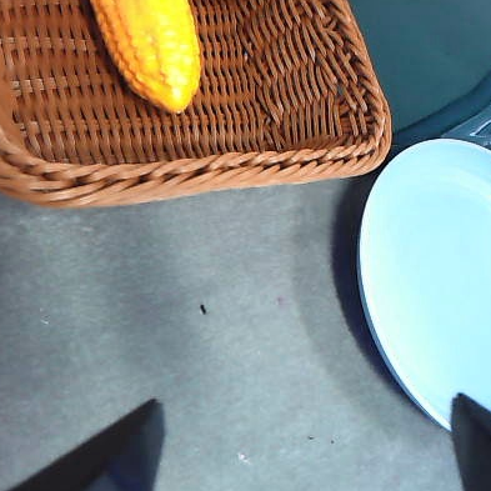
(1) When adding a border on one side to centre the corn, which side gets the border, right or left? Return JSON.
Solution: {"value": "left"}
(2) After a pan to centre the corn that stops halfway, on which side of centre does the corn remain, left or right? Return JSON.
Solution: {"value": "left"}
